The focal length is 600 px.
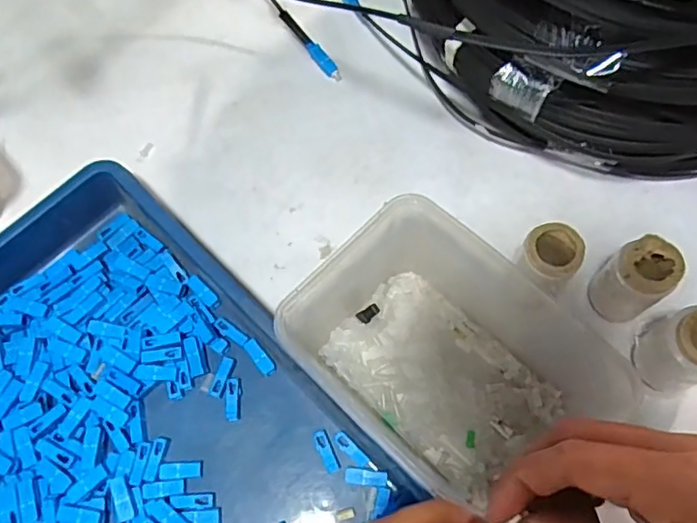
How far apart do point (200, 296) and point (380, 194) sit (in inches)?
5.70

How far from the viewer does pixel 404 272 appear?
0.407 m

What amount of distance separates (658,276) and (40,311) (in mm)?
381

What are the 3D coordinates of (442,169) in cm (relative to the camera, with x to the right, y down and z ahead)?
(6.9, -6.8, 44.1)

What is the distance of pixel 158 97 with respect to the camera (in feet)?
1.546

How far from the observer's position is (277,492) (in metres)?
0.359

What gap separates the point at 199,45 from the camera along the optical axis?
486 millimetres

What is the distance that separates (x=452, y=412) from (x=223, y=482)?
0.478ft

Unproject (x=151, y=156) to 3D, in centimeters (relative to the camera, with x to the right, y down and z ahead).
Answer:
(-14.7, -7.8, 44.9)

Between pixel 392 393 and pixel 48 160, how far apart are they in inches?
12.17

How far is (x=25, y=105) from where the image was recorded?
47.2 cm

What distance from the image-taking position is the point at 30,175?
0.448m

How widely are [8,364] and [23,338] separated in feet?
0.060

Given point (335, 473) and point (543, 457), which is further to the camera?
point (335, 473)

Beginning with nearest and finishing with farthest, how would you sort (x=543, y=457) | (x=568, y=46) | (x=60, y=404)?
(x=543, y=457), (x=568, y=46), (x=60, y=404)

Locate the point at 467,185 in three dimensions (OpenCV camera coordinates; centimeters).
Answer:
(8.7, -5.5, 43.6)

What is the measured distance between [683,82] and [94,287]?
0.380 meters

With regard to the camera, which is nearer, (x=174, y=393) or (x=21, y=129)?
(x=174, y=393)

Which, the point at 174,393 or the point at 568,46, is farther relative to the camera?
the point at 174,393

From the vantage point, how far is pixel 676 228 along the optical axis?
0.412 metres

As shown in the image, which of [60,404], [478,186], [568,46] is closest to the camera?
[568,46]

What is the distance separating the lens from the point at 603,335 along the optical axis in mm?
388

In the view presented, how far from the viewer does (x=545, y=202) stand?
424 mm
